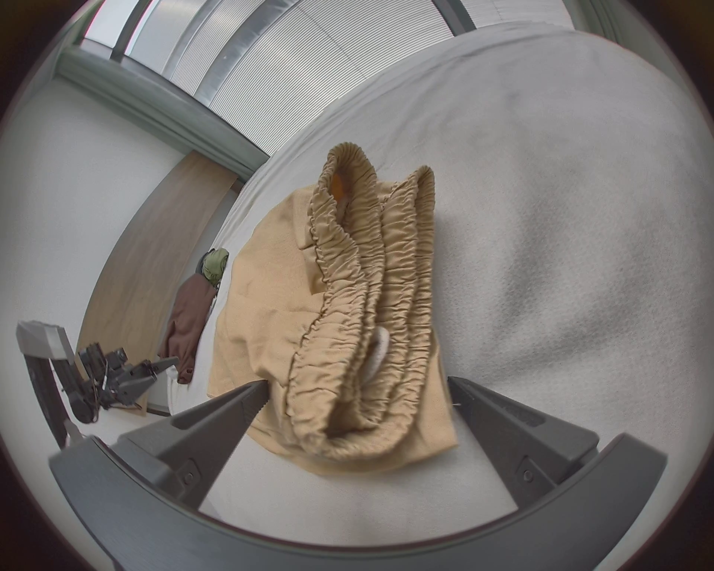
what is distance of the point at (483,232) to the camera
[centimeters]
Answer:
8.9 cm
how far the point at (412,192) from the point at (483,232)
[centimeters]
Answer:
4.4 cm
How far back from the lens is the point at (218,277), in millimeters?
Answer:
466 mm
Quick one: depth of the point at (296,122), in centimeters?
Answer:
92.7 cm
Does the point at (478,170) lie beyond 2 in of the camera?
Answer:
yes
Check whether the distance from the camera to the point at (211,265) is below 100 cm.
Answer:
yes
